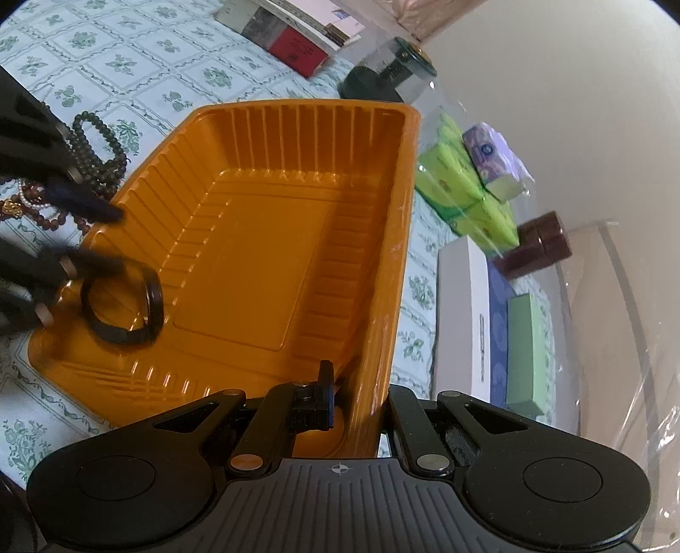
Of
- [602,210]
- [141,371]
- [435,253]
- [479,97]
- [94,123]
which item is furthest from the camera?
[602,210]

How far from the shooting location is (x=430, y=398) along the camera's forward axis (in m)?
0.361

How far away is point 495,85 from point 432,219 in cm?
99.5

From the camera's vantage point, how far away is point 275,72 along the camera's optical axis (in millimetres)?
397

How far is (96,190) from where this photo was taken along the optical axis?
7.52 inches

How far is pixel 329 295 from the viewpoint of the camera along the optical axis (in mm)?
185

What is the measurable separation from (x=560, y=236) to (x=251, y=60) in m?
0.657

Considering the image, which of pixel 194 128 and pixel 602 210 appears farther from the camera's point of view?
pixel 602 210

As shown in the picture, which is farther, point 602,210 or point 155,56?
point 602,210

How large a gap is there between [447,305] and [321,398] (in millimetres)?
355

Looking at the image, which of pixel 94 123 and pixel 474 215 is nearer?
pixel 94 123

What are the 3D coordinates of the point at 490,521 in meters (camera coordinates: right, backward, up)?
(0.025, -0.038, -0.037)

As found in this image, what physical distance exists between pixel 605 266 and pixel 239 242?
162.5 cm

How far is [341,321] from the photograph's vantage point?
0.573 ft

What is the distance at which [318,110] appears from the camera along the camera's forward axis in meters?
0.208

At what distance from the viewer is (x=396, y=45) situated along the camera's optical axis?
1.306 feet

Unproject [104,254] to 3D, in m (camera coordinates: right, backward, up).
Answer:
(-0.146, -0.157, 0.025)

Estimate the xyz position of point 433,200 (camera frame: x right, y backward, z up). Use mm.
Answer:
(164, -518, 164)

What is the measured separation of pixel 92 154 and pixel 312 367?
26.1 cm

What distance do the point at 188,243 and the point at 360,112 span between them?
0.158 m

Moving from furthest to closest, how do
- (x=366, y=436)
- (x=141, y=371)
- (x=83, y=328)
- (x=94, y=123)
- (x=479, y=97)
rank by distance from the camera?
(x=479, y=97)
(x=94, y=123)
(x=141, y=371)
(x=83, y=328)
(x=366, y=436)

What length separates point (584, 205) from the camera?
4.002 ft

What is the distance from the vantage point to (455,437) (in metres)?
0.072
